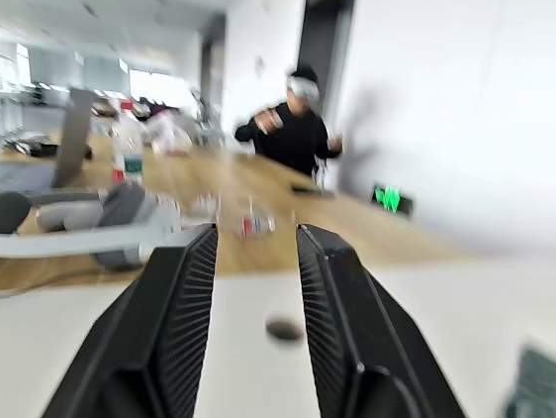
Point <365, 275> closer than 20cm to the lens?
Yes.
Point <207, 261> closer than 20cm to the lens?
Yes.
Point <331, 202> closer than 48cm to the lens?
No.
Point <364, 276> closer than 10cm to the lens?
Yes.
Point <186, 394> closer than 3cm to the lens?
No.
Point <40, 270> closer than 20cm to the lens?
No.
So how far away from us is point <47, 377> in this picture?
~24cm.
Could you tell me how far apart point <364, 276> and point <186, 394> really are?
~5cm.
